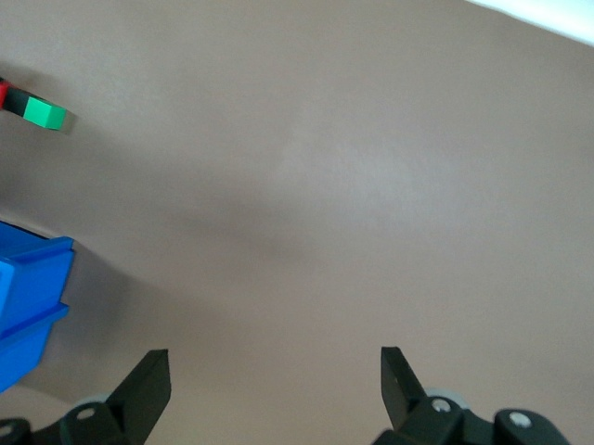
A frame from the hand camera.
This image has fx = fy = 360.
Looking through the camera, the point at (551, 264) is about 22 inches away.
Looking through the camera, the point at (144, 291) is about 24 inches away.
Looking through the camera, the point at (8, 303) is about 18 inches away.
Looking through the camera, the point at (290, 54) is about 21 inches away.
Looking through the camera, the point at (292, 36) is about 21 inches away.
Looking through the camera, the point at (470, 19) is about 20 inches away.
